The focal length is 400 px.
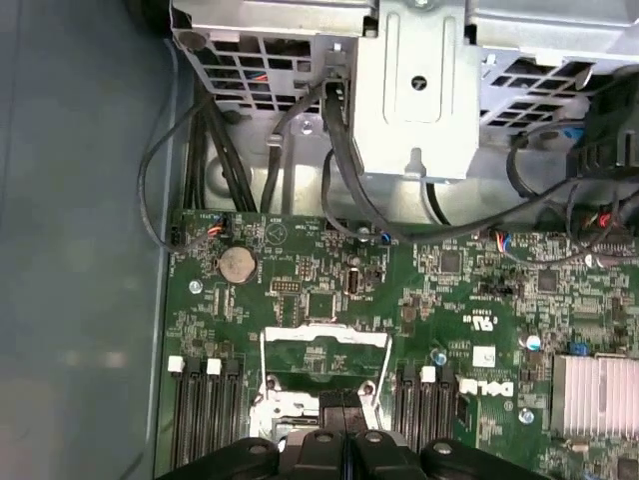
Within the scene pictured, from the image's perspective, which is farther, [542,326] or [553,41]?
[542,326]

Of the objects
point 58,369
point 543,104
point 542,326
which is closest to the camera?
point 58,369

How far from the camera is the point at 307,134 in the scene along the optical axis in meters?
0.24

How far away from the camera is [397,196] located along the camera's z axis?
24.5cm

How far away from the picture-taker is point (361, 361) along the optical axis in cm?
22.7

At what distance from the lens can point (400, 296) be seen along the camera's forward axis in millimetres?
229

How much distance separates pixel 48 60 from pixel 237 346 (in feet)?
0.52

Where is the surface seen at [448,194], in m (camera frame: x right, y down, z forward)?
(0.081, -0.031, 0.245)

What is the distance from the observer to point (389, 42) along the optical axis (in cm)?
15.1

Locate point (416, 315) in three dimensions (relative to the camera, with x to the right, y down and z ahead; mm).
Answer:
(57, 41, 229)

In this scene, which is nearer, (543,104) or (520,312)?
(543,104)

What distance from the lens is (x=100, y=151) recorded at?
15.5 centimetres

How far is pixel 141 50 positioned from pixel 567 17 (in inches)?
7.18

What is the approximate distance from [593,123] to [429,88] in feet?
0.29

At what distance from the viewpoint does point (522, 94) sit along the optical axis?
19.5 centimetres

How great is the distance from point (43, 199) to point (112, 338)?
74 mm

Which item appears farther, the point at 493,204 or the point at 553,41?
the point at 493,204

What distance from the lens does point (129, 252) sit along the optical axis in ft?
0.61

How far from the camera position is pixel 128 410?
19.2 centimetres

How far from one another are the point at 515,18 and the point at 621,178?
88 mm

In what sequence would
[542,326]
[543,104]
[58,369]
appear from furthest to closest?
1. [542,326]
2. [543,104]
3. [58,369]

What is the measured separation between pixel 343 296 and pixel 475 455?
0.432 feet

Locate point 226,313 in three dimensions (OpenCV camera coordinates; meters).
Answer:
(-0.052, 0.040, 0.227)
